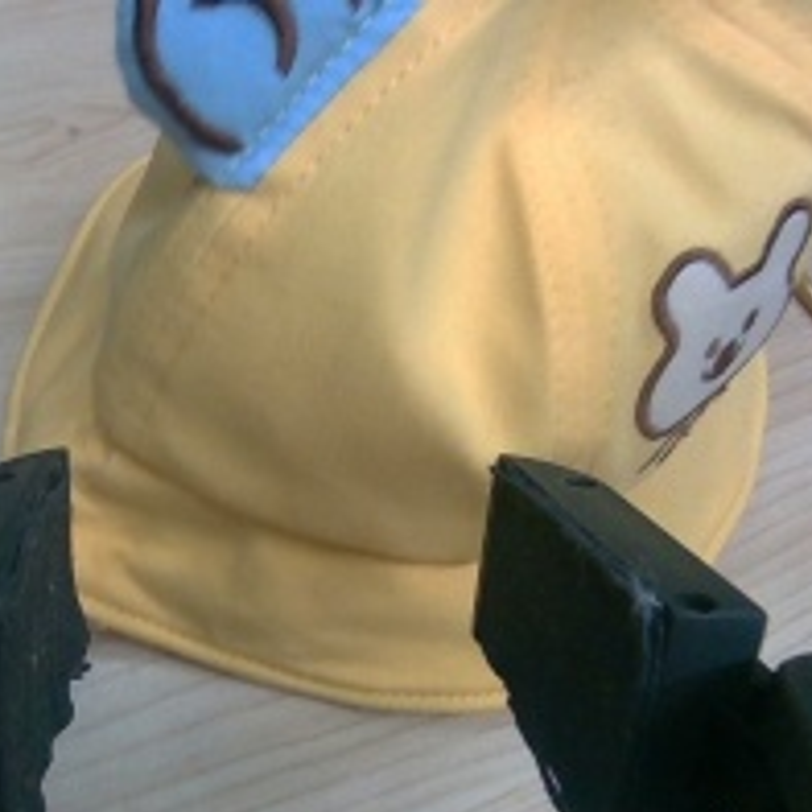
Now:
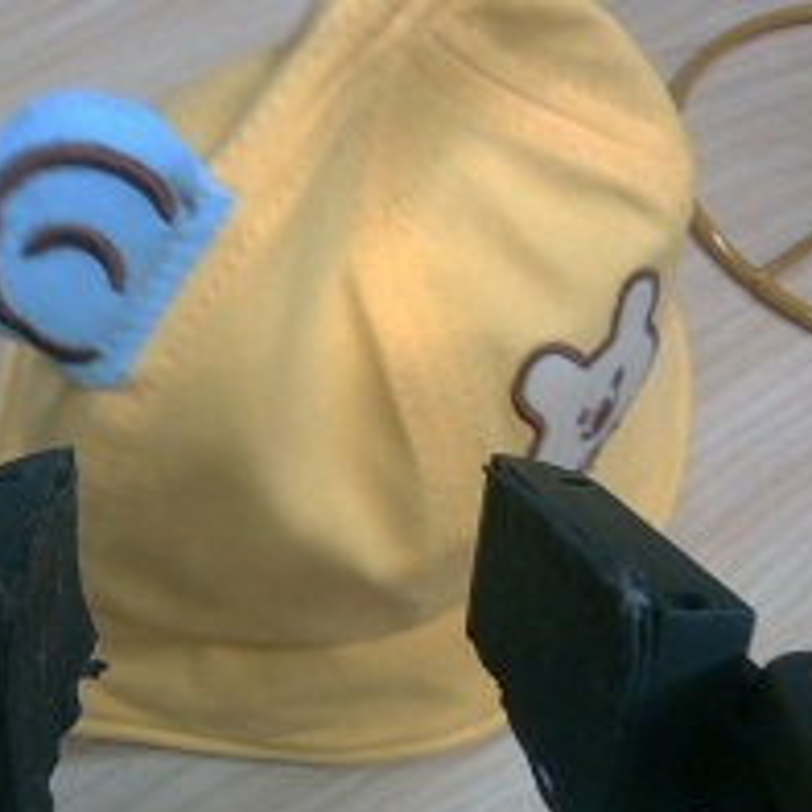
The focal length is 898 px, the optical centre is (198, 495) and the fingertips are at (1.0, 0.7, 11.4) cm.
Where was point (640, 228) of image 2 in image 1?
[808, 158]
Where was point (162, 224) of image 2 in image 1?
[345, 9]
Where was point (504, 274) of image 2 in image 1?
[664, 173]
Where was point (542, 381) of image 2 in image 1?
[687, 288]
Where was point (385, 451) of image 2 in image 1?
[514, 327]
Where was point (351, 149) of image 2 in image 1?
[534, 6]
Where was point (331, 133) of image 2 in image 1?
out of view
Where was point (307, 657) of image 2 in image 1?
[363, 571]
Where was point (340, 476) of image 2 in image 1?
[462, 344]
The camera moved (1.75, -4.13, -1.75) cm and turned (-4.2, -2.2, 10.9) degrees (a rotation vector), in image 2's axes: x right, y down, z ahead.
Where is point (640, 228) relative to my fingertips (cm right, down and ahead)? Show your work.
Same point in image 1: (808, 158)
Lens distortion: small
Without the rotation = (808, 158) rotated by (4.2, 2.2, -10.9) degrees = (796, -51)
Parallax in y = -51 - 228 = -279 px
Pixels from centre = -51 - 495 = -546 px
Depth = (focal length * move down - pixels from centre * move ahead) / parallax = (898 * (-4.13) - (-546) * (-1.75)) / (-279) = (-3708.74 - 955.5) / (-279) = -4664.24 / (-279) = 16.7 cm
Right of the camera = (x - centre x) * depth / focal length = (640 - 198) * 16.7 / 898 = 8.2 cm
Down from the camera = (y - centre y) * depth / focal length = (228 - 495) * 16.7 / 898 = -5.0 cm
Offset = (right, down, depth) - fingertips = (8.2, -5.0, 16.7) - (1.0, 0.7, 11.4) = (7.2, -5.7, 5.3) cm
Between the fingers? no
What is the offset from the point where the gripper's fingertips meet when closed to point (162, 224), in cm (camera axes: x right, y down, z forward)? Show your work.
Same point in image 1: (345, 9)
Lens distortion: small
Without the rotation = (345, 9) rotated by (4.2, 2.2, -10.9) degrees = (282, -106)
Parallax in y = -106 - 224 = -330 px
Pixels from centre = -106 - 495 = -601 px
Depth = (focal length * move down - pixels from centre * move ahead) / parallax = (898 * (-4.13) - (-601) * (-1.75)) / (-330) = (-3708.74 - 1051.75) / (-330) = -4760.49 / (-330) = 14.4 cm
Right of the camera = (x - centre x) * depth / focal length = (162 - 198) * 14.4 / 898 = -0.6 cm
Down from the camera = (y - centre y) * depth / focal length = (224 - 495) * 14.4 / 898 = -4.3 cm
Offset = (right, down, depth) - fingertips = (-0.6, -4.3, 14.4) - (1.0, 0.7, 11.4) = (-1.6, -5.0, 3.0) cm
Between the fingers? no
